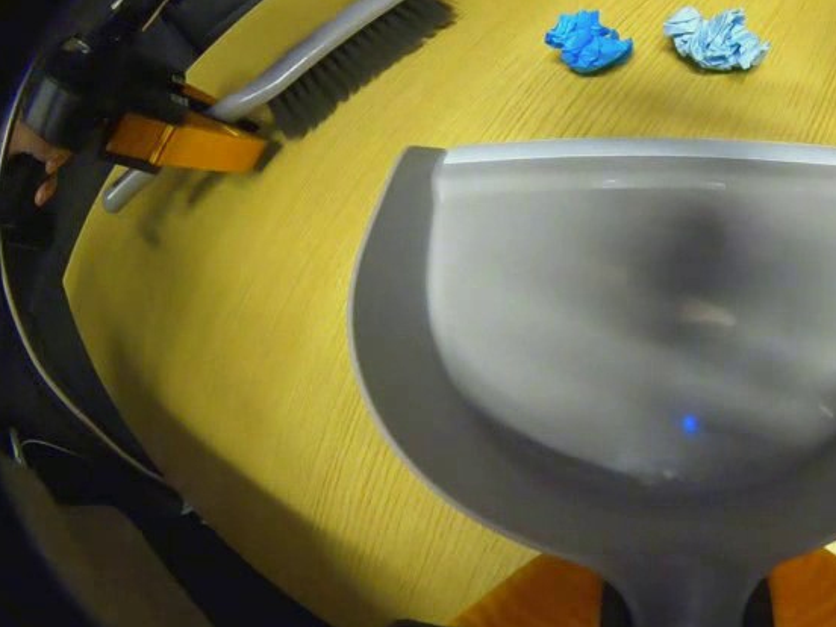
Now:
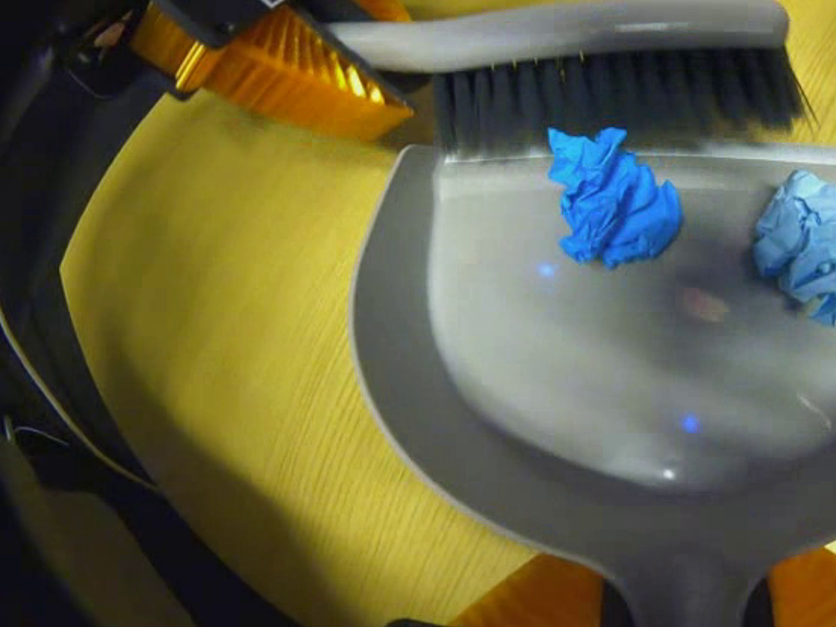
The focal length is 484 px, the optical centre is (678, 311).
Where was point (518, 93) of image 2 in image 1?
moved
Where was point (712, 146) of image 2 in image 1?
moved
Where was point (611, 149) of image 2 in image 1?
moved
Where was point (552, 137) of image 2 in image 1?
moved
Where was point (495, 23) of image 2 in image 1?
moved
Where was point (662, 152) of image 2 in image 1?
moved
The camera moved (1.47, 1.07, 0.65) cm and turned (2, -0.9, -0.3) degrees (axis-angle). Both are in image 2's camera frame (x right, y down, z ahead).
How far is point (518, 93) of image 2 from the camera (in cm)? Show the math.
Same point in image 1: it moved, so can't triangulate
Depth ~ 15.7 cm
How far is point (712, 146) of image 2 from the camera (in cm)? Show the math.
Same point in image 1: it moved, so can't triangulate
Depth ~ 17.5 cm
